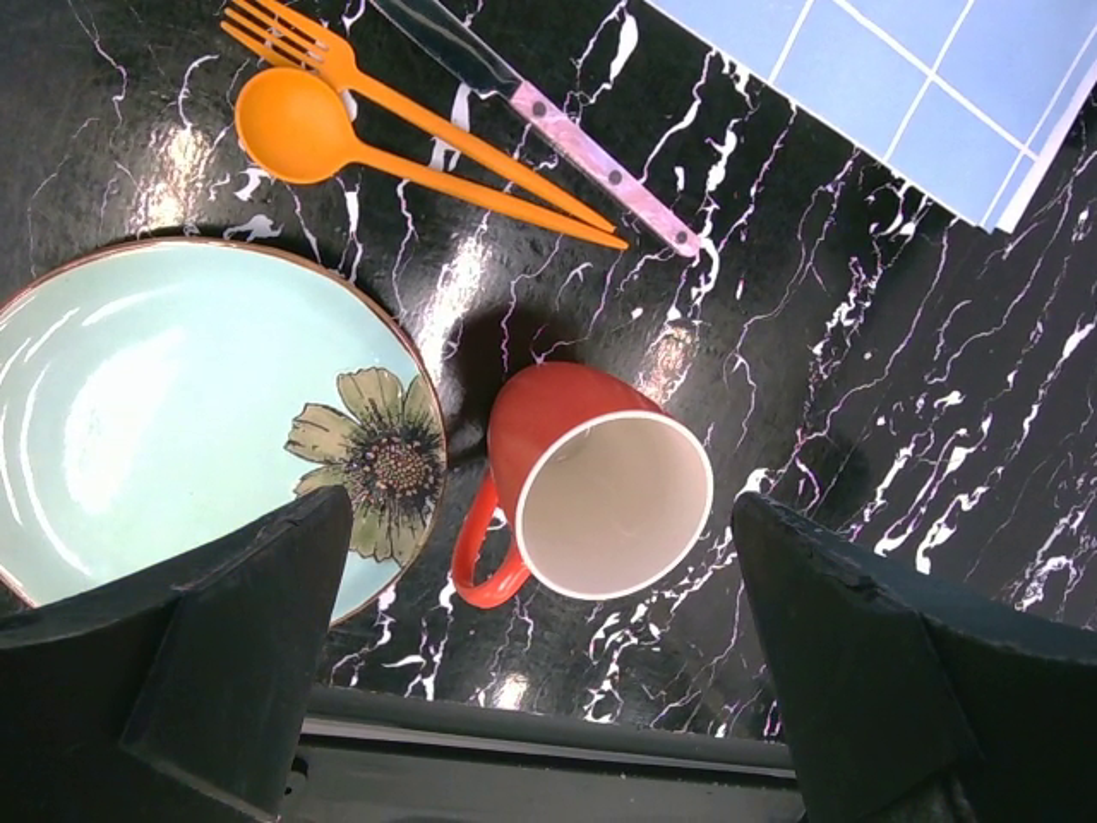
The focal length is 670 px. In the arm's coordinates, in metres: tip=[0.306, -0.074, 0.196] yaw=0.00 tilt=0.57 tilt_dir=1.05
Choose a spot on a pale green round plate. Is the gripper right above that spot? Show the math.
Pale green round plate: pixel (192, 384)
Where the gripper would land: (426, 319)
Offset right in the picture ~ -0.103 m
Offset up in the picture ~ -0.022 m
Picture right, in the arm's axes = (cos(yaw), sin(yaw)) = (cos(0.00), sin(0.00)) = (1.000, 0.000)
Picture up, in the arm's axes = (-sin(yaw), cos(yaw)) = (0.000, 1.000)
Move = offset right * picture right + offset up * picture up = -0.103 * (1.000, 0.000) + (-0.022) * (0.000, 1.000) = (-0.103, -0.022) m
Goal = tip + move = (0.306, -0.074) + (-0.103, -0.022) = (0.203, -0.096) m
Distance to move = sqrt((-0.103)**2 + (-0.022)**2) = 0.105 m
Lined up (within 0.02 m)? 0.105 >= 0.02, so no
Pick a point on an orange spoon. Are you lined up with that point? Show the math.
Orange spoon: pixel (295, 127)
Where the gripper would land: (426, 319)
Offset right in the picture ~ -0.048 m
Offset up in the picture ~ 0.082 m
Picture right, in the arm's axes = (cos(yaw), sin(yaw)) = (cos(0.00), sin(0.00)) = (1.000, 0.000)
Picture up, in the arm's axes = (-sin(yaw), cos(yaw)) = (0.000, 1.000)
Move = offset right * picture right + offset up * picture up = -0.048 * (1.000, 0.000) + 0.082 * (0.000, 1.000) = (-0.048, 0.082) m
Goal = tip + move = (0.306, -0.074) + (-0.048, 0.082) = (0.258, 0.008) m
Distance to move = sqrt((-0.048)**2 + 0.082**2) = 0.095 m
Lined up (within 0.02 m)? 0.095 >= 0.02, so no
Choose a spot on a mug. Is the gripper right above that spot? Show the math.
Mug: pixel (600, 480)
Where the gripper would land: (426, 319)
Offset right in the picture ~ 0.075 m
Offset up in the picture ~ -0.076 m
Picture right, in the arm's axes = (cos(yaw), sin(yaw)) = (cos(0.00), sin(0.00)) = (1.000, 0.000)
Picture up, in the arm's axes = (-sin(yaw), cos(yaw)) = (0.000, 1.000)
Move = offset right * picture right + offset up * picture up = 0.075 * (1.000, 0.000) + (-0.076) * (0.000, 1.000) = (0.075, -0.076) m
Goal = tip + move = (0.306, -0.074) + (0.075, -0.076) = (0.381, -0.150) m
Distance to move = sqrt(0.075**2 + (-0.076)**2) = 0.107 m
Lined up (within 0.02 m)? 0.107 >= 0.02, so no
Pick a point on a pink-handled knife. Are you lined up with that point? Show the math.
Pink-handled knife: pixel (451, 30)
Where the gripper would land: (426, 319)
Offset right in the picture ~ 0.016 m
Offset up in the picture ~ 0.120 m
Picture right, in the arm's axes = (cos(yaw), sin(yaw)) = (cos(0.00), sin(0.00)) = (1.000, 0.000)
Picture up, in the arm's axes = (-sin(yaw), cos(yaw)) = (0.000, 1.000)
Move = offset right * picture right + offset up * picture up = 0.016 * (1.000, 0.000) + 0.120 * (0.000, 1.000) = (0.016, 0.120) m
Goal = tip + move = (0.306, -0.074) + (0.016, 0.120) = (0.322, 0.046) m
Distance to move = sqrt(0.016**2 + 0.120**2) = 0.121 m
Lined up (within 0.02 m)? 0.121 >= 0.02, so no
